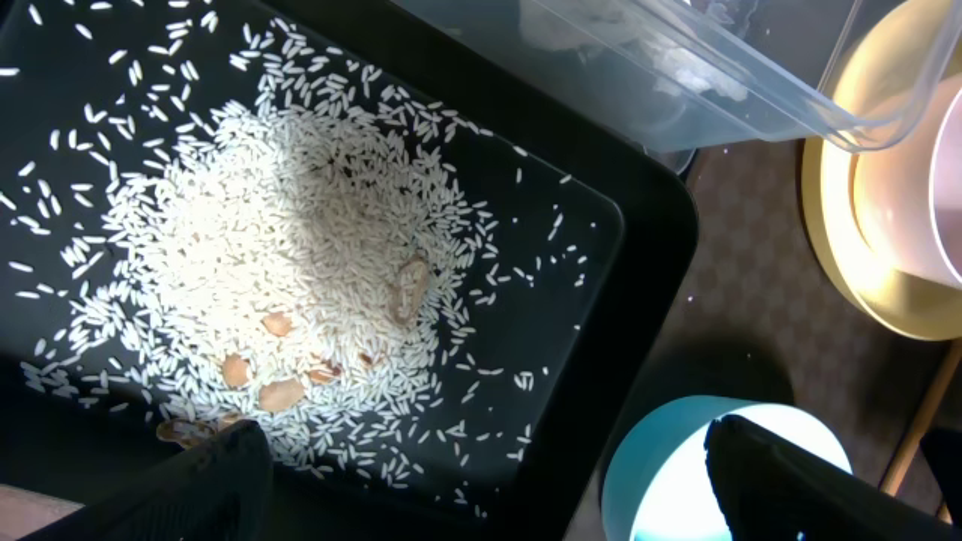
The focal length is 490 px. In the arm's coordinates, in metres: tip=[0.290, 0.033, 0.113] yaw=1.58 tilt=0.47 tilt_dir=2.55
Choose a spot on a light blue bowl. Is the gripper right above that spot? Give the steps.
Light blue bowl: at (669, 496)
Where the gripper would land: (404, 330)
Offset right in the image ≈ 0.136 m
Offset up in the image ≈ -0.093 m
Image right, in the arm's axes = (cos(yaw), sin(yaw)) = (cos(1.58), sin(1.58)) = (-0.009, 1.000)
Image up, in the arm's axes = (-sin(yaw), cos(yaw)) = (-1.000, -0.009)
Move = offset right × image right + offset up × image up = 0.136 × (-0.009, 1.000) + (-0.093) × (-1.000, -0.009) = (0.092, 0.137) m
Goal = tip + move = (0.290, 0.033) + (0.092, 0.137) = (0.382, 0.170) m
Distance to move = √(0.092² + 0.137²) = 0.165 m
Lined up (within 0.02 m)? 0.165 ≥ 0.02, so no
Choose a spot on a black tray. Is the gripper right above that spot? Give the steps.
Black tray: at (598, 353)
Where the gripper would land: (404, 330)
Offset right in the image ≈ 0.086 m
Offset up in the image ≈ -0.012 m
Image right, in the arm's axes = (cos(yaw), sin(yaw)) = (cos(1.58), sin(1.58)) = (-0.009, 1.000)
Image up, in the arm's axes = (-sin(yaw), cos(yaw)) = (-1.000, -0.009)
Move = offset right × image right + offset up × image up = 0.086 × (-0.009, 1.000) + (-0.012) × (-1.000, -0.009) = (0.011, 0.086) m
Goal = tip + move = (0.290, 0.033) + (0.011, 0.086) = (0.301, 0.119) m
Distance to move = √(0.011² + 0.086²) = 0.087 m
Lined up (within 0.02 m)? 0.087 ≥ 0.02, so no
